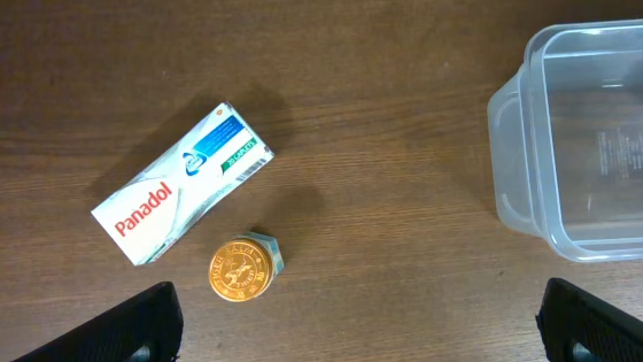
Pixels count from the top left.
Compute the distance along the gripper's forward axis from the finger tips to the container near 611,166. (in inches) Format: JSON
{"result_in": 8.0}
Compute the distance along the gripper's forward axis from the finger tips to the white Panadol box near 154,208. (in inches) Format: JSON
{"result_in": 5.7}
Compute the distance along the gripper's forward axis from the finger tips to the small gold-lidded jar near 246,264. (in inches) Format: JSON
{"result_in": 4.4}
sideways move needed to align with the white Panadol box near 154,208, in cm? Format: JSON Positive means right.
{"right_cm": -14.3}
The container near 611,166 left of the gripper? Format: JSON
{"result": false}
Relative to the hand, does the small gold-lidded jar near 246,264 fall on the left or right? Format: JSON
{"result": "left"}
